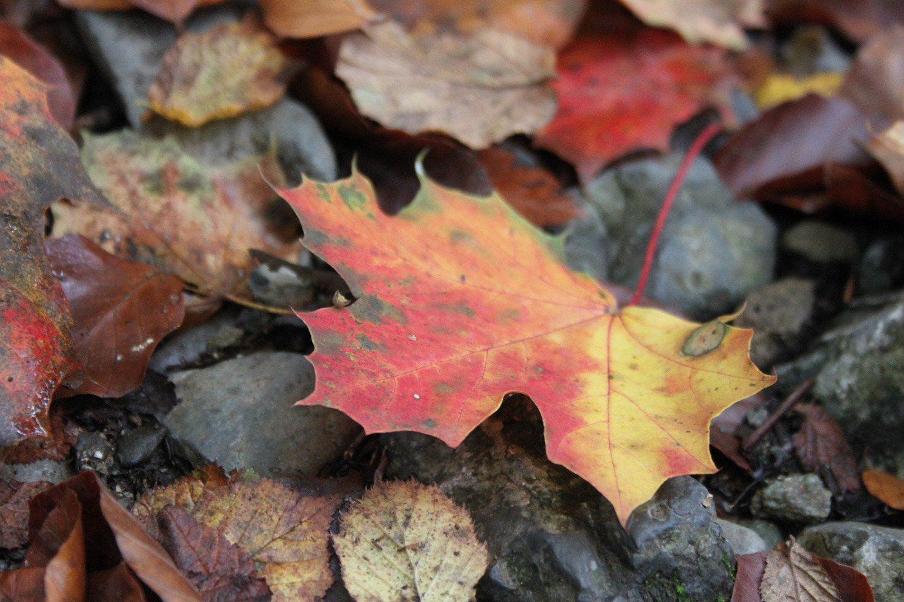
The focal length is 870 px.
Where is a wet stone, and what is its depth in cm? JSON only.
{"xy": [687, 242], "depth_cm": 21.2}
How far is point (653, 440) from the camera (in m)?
0.145
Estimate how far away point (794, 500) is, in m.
0.167
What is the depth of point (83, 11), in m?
0.204
